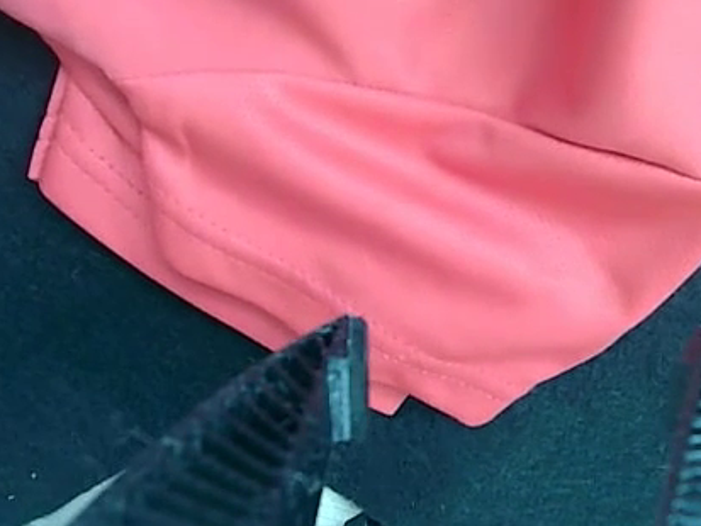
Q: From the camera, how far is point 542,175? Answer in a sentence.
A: The z-distance from the camera to point 542,175 is 0.162 m.
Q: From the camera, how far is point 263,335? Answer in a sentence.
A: The z-distance from the camera to point 263,335 is 0.190 m.
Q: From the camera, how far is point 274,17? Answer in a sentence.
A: The z-distance from the camera to point 274,17 is 0.160 m.
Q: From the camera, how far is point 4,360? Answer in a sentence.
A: The z-distance from the camera to point 4,360 is 0.217 m.
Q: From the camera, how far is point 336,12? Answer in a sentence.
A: The z-distance from the camera to point 336,12 is 0.159 m.
